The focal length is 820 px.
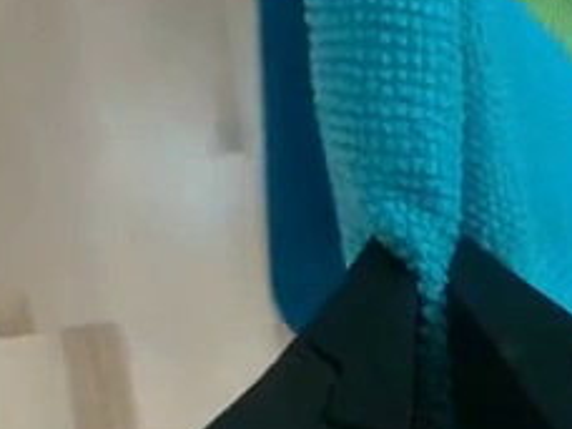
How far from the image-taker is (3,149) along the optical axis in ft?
0.828

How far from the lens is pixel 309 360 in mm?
72

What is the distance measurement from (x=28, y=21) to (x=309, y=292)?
0.126m

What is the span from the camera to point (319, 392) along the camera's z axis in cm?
6.6

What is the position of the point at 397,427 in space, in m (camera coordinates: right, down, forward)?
(0.008, 0.016, 0.061)

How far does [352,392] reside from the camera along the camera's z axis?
66mm

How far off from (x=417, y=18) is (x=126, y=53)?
6.32 inches

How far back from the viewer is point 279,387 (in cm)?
6.7

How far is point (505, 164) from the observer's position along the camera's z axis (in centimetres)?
11.3

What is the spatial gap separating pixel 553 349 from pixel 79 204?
19.9 cm

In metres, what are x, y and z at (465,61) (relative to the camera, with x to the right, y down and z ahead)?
(0.024, -0.021, 0.107)

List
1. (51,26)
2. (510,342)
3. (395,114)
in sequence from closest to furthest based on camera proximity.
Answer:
(510,342) < (395,114) < (51,26)

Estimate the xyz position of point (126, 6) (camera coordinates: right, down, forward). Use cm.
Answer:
(-4.7, -6.2, 24.3)

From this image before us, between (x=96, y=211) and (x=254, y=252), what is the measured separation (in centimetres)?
4.9

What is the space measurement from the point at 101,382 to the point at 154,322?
2.4 cm

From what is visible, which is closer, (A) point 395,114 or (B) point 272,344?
(A) point 395,114

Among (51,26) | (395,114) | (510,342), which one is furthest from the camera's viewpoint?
(51,26)

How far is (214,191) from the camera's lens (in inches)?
9.71

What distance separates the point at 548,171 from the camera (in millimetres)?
126

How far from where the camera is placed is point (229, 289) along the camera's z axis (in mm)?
249

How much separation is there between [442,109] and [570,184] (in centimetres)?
4.4

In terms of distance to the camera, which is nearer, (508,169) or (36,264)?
(508,169)
